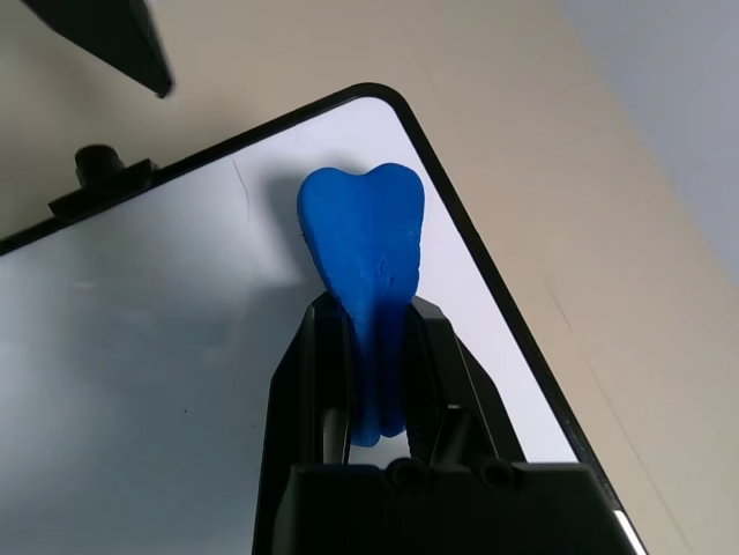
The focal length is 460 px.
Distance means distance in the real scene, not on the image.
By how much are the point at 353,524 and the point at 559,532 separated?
0.088 ft

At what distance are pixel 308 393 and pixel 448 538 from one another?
0.04 meters

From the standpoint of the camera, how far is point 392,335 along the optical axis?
0.398 feet

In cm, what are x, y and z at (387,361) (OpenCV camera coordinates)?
(0.6, 2.3, 12.2)

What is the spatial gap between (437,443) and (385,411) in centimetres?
3.6

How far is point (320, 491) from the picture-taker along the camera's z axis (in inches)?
2.36

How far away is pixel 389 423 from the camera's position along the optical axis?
123mm

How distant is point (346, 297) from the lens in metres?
0.12

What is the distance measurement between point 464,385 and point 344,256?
49 millimetres

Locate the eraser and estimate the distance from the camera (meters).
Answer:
[366,305], 0.121 meters

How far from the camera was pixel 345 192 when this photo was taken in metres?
0.12

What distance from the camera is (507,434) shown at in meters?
0.08

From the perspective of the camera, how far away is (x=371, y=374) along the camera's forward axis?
0.391 ft

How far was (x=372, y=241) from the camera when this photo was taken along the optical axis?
125mm

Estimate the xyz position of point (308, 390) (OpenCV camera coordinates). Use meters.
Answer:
(-0.010, 0.021, 0.086)
